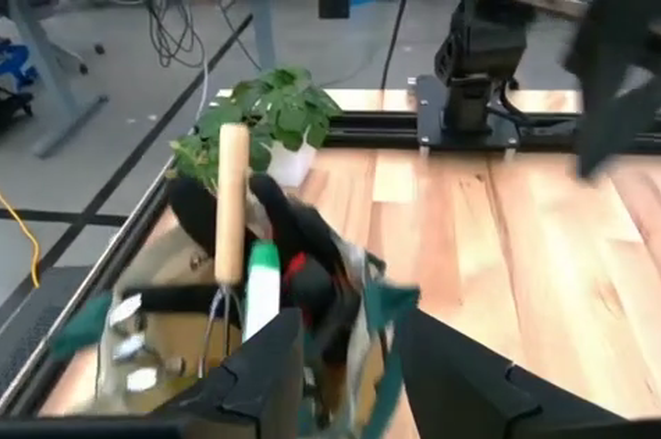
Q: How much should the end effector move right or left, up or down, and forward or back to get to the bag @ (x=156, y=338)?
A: Travel 10 cm to the left, 7 cm down and 12 cm forward.
